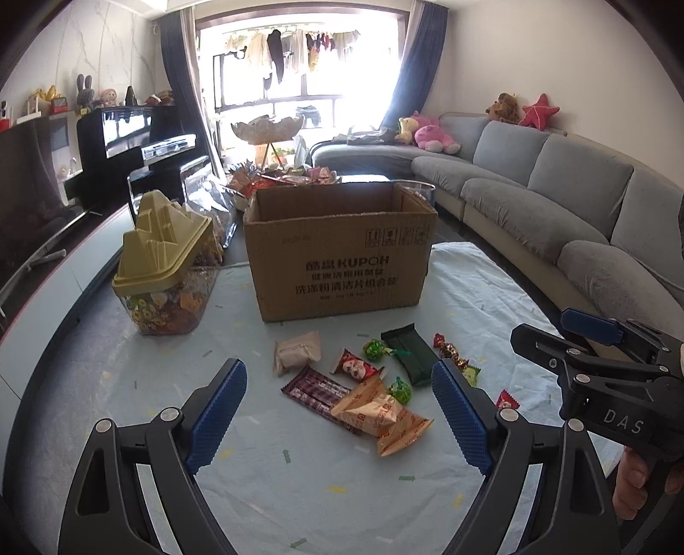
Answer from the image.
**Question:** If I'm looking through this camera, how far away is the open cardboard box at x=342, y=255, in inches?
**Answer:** 12.0

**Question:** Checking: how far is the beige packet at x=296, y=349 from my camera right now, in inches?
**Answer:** 11.0

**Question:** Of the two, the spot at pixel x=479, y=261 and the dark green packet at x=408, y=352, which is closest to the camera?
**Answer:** dark green packet at x=408, y=352

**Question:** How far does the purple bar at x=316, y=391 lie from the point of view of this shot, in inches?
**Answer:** 10.3

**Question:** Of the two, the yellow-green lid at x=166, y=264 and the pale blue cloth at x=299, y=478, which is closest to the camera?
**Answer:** pale blue cloth

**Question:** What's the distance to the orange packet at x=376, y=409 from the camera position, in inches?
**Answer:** 8.3

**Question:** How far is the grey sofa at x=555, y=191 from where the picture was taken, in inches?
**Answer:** 42.1

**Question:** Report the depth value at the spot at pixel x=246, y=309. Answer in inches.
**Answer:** 14.9

